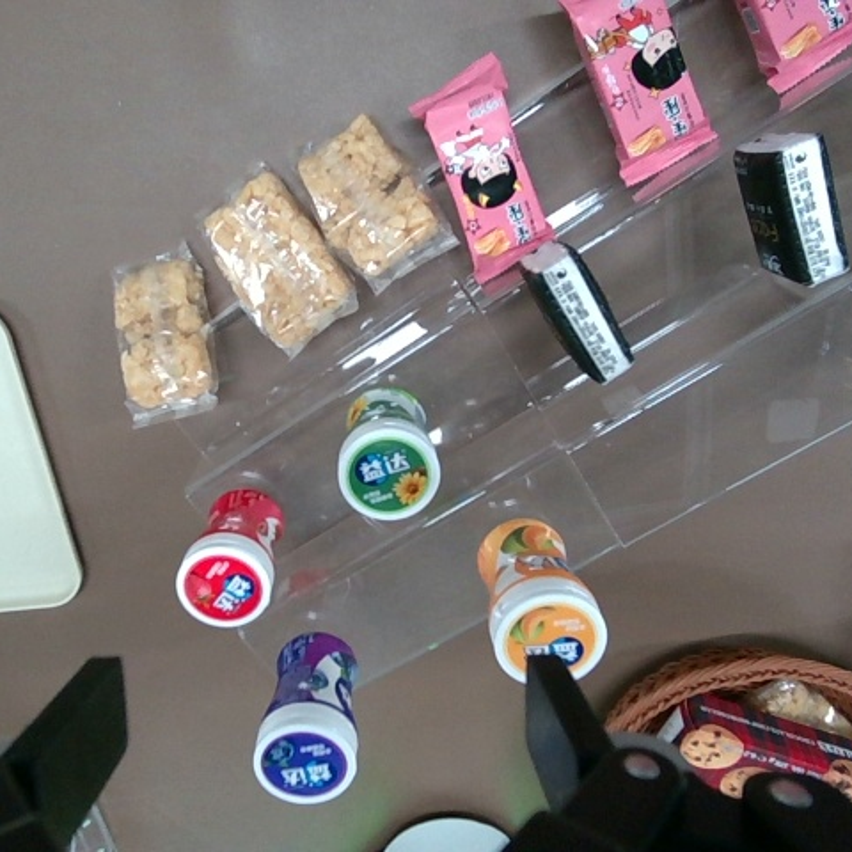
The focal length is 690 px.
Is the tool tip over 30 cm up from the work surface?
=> Yes
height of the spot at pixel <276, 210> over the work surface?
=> About 3.3 cm
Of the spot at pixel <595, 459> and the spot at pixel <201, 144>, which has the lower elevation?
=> The spot at pixel <201, 144>
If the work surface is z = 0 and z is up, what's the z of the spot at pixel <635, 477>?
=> About 14.3 cm
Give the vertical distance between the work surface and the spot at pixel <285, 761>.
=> About 23.1 cm
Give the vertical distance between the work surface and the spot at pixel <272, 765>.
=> About 23.1 cm
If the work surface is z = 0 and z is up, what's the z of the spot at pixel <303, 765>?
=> About 23.1 cm
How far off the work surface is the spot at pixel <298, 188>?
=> About 0.0 cm
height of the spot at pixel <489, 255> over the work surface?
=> About 6.1 cm
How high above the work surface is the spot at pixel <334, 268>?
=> About 4.6 cm
